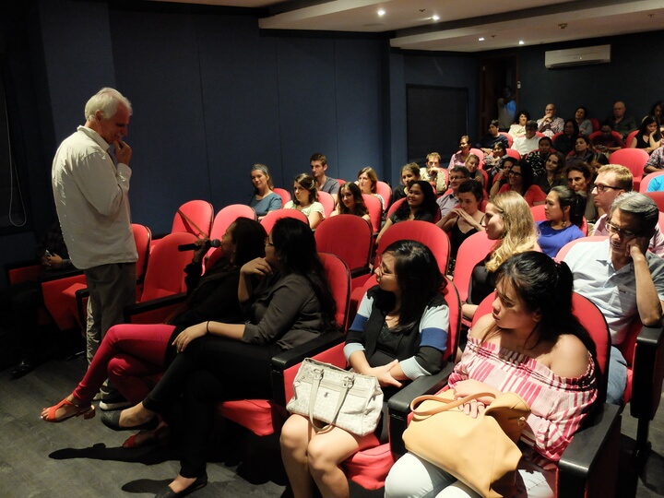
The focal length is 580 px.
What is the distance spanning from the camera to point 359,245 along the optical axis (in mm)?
3668

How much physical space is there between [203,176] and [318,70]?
2323mm

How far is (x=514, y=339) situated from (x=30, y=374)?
3.15 meters

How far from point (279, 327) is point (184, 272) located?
1.37 m

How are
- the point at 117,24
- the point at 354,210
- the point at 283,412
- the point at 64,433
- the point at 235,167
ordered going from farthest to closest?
the point at 235,167 → the point at 117,24 → the point at 354,210 → the point at 64,433 → the point at 283,412

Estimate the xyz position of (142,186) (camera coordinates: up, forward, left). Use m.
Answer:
(0.65, 5.96, 1.96)

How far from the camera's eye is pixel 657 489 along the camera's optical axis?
225cm

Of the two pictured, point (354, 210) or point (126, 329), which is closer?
point (126, 329)

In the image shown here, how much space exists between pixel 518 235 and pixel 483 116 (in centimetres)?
964

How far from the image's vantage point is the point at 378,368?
2.17 meters

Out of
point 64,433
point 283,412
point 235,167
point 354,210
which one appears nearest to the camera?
point 283,412

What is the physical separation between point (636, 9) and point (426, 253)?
19.5 feet

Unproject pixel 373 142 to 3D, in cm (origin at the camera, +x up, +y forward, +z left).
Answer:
(161, 872, -64)

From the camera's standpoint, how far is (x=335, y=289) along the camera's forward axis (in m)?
2.69

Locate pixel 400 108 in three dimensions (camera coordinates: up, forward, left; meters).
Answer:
(2.17, 8.86, -1.06)

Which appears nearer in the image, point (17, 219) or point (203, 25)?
point (17, 219)

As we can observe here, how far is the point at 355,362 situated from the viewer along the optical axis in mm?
2230

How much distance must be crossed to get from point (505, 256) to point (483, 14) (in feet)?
18.3

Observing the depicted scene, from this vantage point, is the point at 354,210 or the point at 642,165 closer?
the point at 354,210

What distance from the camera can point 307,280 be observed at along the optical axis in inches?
100

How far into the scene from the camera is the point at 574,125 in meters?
8.46

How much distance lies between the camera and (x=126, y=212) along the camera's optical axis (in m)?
3.00

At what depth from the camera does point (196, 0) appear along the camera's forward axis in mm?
5824
